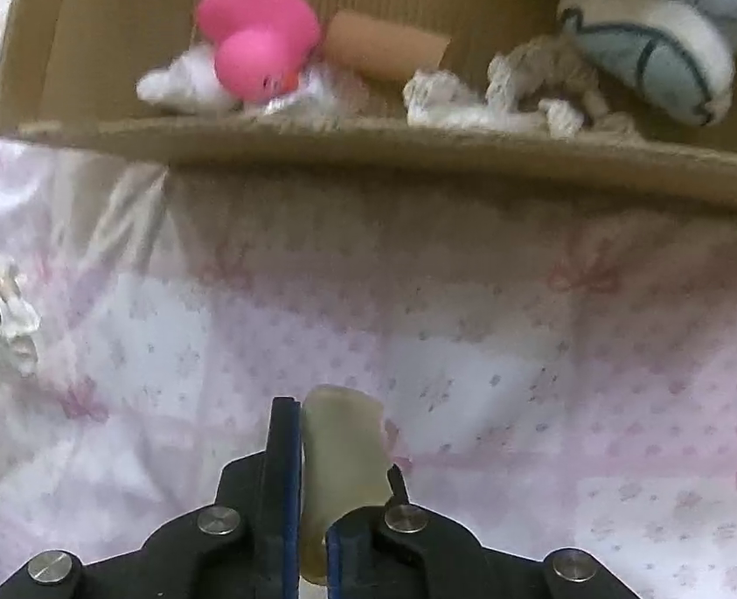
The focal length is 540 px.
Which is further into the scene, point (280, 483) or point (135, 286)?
point (135, 286)
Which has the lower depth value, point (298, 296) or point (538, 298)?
point (538, 298)
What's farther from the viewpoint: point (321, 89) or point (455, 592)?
point (321, 89)
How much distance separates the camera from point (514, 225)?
17.3 centimetres
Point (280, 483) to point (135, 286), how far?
15.4 centimetres
